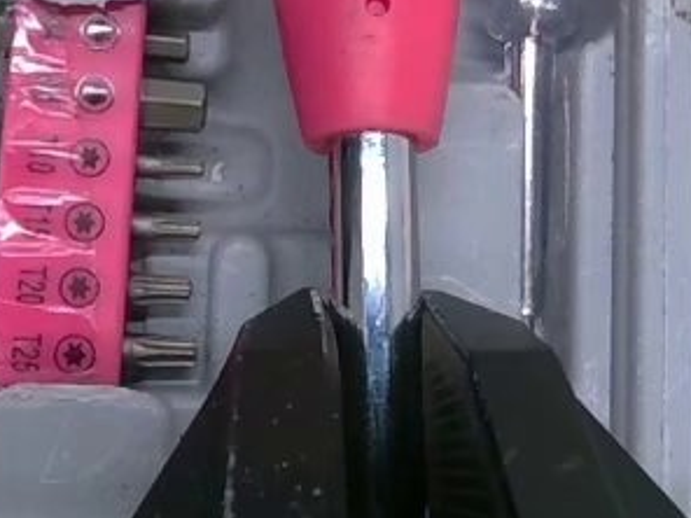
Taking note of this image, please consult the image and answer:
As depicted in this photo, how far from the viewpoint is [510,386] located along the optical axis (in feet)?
0.248

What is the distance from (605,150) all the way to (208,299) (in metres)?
0.055

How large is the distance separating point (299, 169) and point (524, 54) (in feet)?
0.111

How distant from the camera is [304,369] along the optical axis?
3.13 inches

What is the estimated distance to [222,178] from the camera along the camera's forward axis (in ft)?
0.383

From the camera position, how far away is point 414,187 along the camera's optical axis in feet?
0.340

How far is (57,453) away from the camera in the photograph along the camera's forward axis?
103mm

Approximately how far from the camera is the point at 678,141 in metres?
0.120

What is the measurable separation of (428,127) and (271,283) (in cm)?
2.9

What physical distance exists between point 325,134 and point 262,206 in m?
0.019

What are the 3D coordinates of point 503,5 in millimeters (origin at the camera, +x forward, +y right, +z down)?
(124, 21, -34)

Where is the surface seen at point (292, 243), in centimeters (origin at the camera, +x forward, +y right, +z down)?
(11.8, -0.7, -0.2)

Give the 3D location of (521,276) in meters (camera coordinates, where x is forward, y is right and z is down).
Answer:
(0.119, 0.023, 0.002)

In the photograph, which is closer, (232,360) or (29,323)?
(232,360)

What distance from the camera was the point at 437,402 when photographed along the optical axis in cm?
8.7

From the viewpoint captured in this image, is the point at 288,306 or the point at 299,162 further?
the point at 299,162

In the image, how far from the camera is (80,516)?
0.103 metres

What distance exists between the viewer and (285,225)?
11.8 centimetres

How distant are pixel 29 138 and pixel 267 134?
1.18 inches

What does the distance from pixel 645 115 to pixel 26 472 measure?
0.287ft

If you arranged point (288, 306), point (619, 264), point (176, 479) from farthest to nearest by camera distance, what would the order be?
point (619, 264) > point (288, 306) > point (176, 479)

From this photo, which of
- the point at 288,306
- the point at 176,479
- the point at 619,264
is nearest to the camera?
the point at 176,479

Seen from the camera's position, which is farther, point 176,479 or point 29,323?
point 29,323
